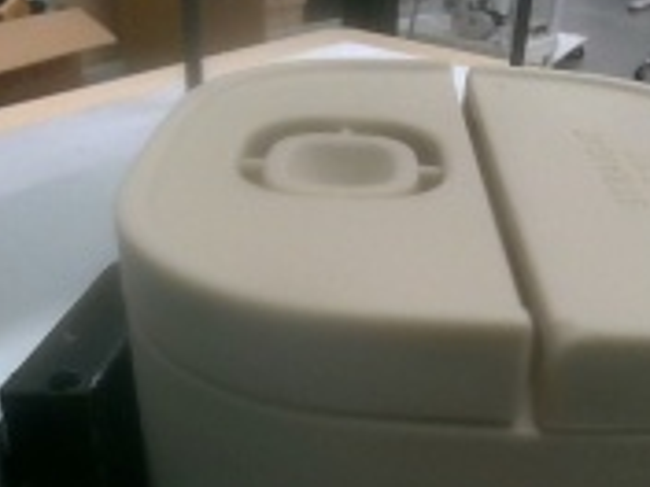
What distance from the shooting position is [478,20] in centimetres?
310.3

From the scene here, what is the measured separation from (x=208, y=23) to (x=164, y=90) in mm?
2204

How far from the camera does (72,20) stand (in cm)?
230.7

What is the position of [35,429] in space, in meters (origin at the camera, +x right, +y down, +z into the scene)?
(-0.025, 0.016, 0.070)

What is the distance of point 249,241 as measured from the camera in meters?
0.05

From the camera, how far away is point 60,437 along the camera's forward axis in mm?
69

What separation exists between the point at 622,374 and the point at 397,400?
12mm

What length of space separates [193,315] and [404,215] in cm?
1.5

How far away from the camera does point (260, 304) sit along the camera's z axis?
0.04m

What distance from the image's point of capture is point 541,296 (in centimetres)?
4.4

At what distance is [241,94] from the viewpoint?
0.07 m

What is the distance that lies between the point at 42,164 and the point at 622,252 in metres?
0.38

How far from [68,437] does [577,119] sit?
0.05 m

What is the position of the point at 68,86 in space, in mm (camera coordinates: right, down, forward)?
(-713, -436, 2293)

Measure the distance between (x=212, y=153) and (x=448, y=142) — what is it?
1.8cm

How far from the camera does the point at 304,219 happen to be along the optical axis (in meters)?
0.05

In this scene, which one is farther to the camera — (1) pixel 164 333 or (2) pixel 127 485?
(2) pixel 127 485

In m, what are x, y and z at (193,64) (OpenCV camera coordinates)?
(-0.075, -0.103, 0.470)

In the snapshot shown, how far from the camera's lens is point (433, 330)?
0.04 m

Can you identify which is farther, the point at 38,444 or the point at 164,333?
the point at 38,444

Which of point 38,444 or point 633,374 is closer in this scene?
point 633,374
